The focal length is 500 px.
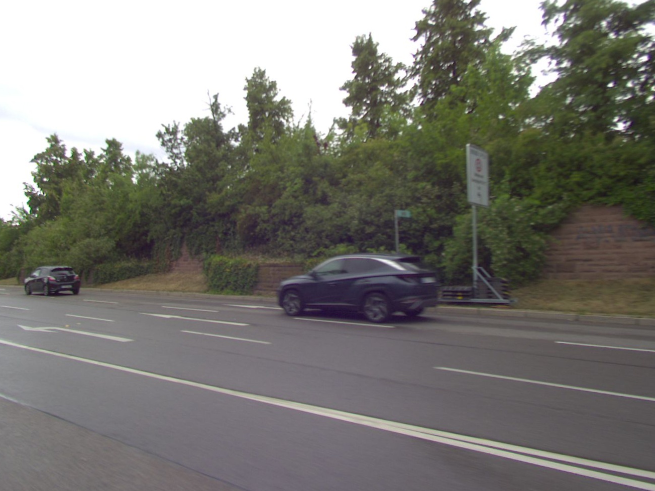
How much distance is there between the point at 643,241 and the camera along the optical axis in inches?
551

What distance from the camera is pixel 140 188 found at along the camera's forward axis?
27459 millimetres

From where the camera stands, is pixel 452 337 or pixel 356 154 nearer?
pixel 452 337

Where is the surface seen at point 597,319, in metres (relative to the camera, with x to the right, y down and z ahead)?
(5.60, 1.50, 11.08)

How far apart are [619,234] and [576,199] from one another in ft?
4.71

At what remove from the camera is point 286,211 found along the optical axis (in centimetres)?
1959

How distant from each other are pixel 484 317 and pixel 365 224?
664cm

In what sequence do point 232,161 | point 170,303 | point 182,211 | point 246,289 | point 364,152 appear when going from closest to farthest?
point 170,303
point 246,289
point 364,152
point 182,211
point 232,161

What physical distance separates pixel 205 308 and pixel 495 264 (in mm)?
8985

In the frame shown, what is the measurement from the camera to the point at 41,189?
147 feet

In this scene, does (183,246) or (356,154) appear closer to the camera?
(356,154)

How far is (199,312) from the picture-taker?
45.6ft

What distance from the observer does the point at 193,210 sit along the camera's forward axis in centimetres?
2530

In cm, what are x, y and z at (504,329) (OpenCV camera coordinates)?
(331, 155, 987)

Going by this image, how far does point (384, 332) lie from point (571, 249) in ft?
26.0

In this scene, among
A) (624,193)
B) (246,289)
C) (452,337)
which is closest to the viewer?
(452,337)

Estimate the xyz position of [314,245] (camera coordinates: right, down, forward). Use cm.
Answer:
(-51, -1, 1890)

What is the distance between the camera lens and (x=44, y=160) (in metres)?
43.4

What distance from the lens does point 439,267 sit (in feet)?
36.5

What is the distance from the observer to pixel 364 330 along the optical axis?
9.88m

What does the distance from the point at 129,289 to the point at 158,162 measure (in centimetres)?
742

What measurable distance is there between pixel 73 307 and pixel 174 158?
521 inches

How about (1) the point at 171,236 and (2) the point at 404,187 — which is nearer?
(2) the point at 404,187
